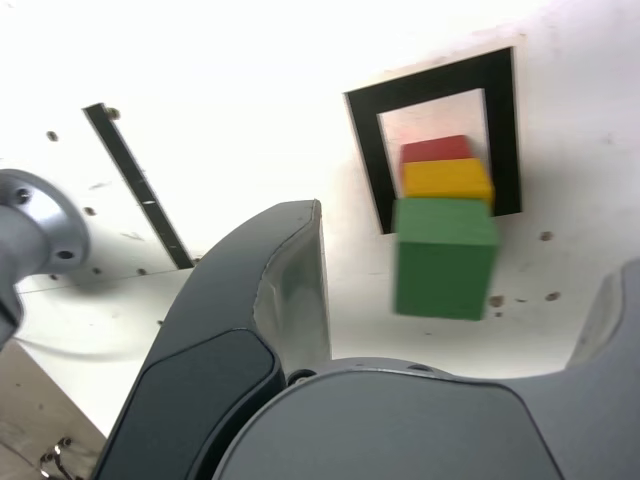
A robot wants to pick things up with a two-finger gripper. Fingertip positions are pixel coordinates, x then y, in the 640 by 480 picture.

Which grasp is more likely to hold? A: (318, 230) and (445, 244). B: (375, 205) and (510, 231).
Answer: B

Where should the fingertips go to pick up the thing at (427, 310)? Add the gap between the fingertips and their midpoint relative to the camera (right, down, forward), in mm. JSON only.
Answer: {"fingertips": [[373, 235], [505, 243]], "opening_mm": 62, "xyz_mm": [58, 0, 188]}

